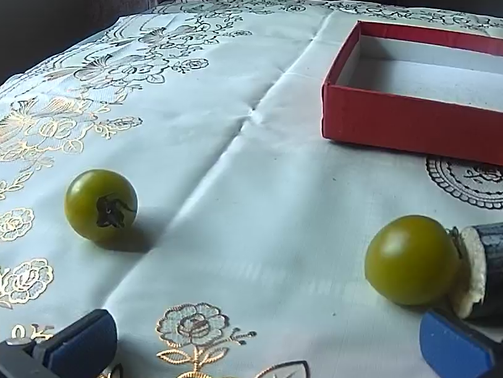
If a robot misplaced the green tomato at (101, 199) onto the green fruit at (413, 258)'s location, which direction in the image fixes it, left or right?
left

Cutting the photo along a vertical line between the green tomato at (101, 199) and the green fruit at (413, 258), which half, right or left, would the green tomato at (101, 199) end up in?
left

